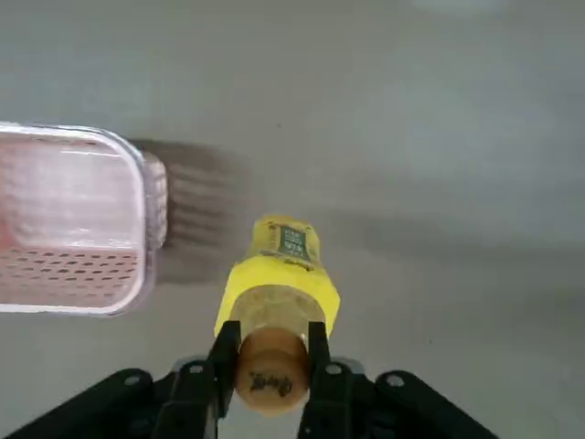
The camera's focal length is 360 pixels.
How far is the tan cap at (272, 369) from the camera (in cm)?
13.7
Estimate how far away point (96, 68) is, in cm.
48.7
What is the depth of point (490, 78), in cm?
53.4
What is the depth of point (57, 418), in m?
0.088
